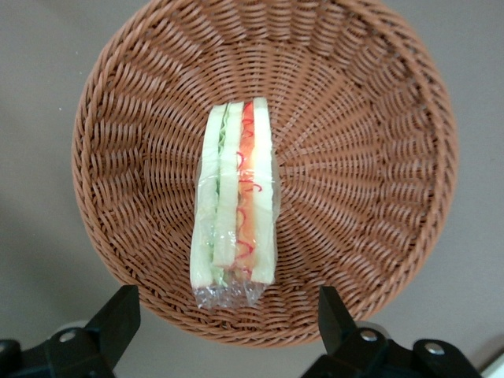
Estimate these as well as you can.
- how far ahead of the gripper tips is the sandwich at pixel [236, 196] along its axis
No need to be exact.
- Close to 4cm.
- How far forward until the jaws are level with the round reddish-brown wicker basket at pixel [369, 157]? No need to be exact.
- Around 12cm forward.
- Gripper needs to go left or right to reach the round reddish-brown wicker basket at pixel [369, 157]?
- right
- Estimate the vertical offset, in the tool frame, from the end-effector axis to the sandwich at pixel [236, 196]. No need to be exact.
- Shift 4cm up.
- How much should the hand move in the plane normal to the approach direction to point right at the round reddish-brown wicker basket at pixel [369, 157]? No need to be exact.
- Move 11cm right and 6cm up.
